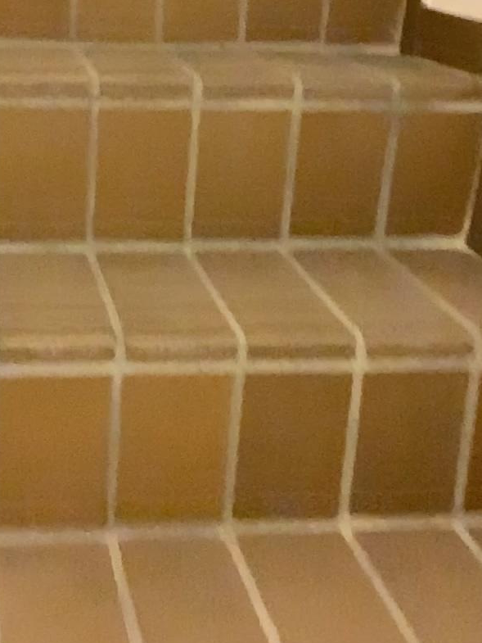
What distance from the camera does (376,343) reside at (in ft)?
3.84

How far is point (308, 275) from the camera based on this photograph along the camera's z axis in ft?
4.42

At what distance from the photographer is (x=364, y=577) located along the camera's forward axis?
3.66 feet

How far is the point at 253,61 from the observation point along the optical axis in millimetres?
1428

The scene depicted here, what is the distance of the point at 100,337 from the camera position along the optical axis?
1.15m

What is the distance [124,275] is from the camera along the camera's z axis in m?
1.31

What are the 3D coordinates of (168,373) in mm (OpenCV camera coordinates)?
(-62, 44, 1116)

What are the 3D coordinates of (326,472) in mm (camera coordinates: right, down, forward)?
(76, 133, 1189)

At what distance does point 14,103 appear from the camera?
4.19 feet

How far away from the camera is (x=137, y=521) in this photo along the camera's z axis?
3.73ft

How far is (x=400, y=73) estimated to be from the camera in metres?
1.42
